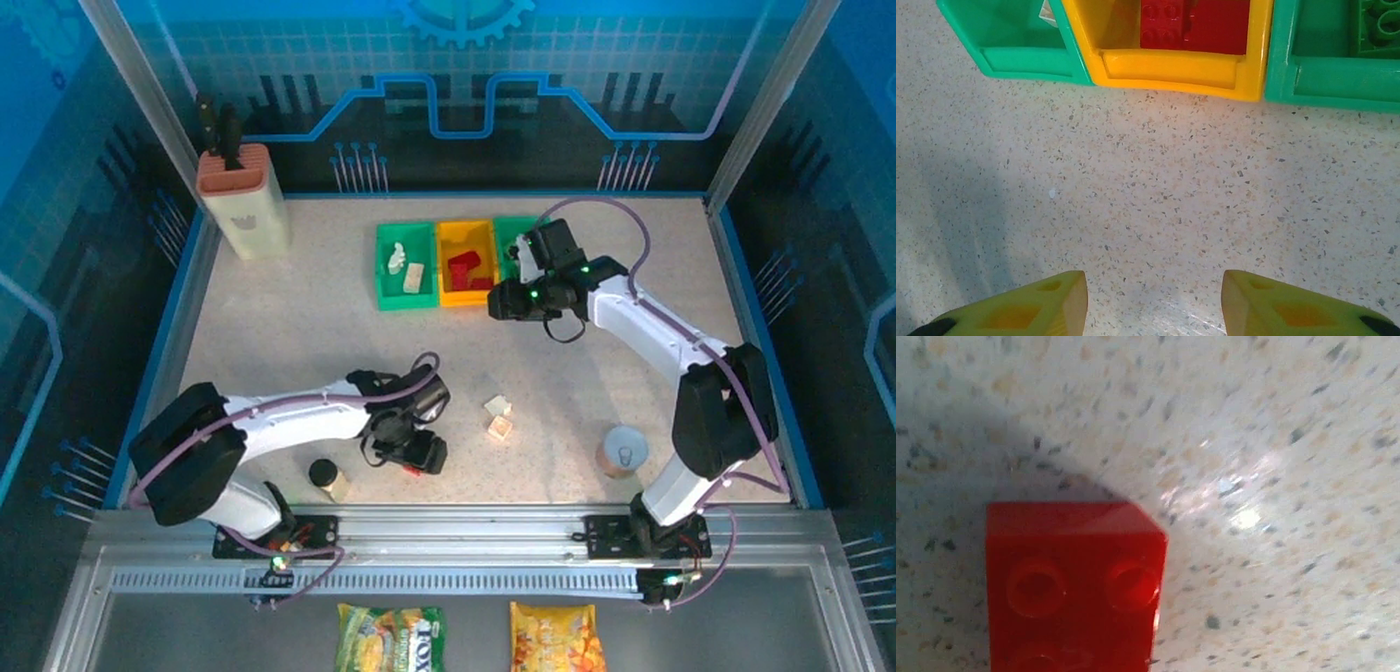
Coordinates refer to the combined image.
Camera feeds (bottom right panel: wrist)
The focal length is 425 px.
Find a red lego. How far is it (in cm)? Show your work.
Location: (1071, 659)
Edges: (990, 657), (1151, 657)
Span in the image = 1151 - 990 = 161 px
True span ~ 3.1 cm
Depth = focal length * true span / span in the image = 425 * 3.1 / 161 = 8.2 cm
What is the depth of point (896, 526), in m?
0.082
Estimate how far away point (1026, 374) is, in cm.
7.6
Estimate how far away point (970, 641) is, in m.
0.096
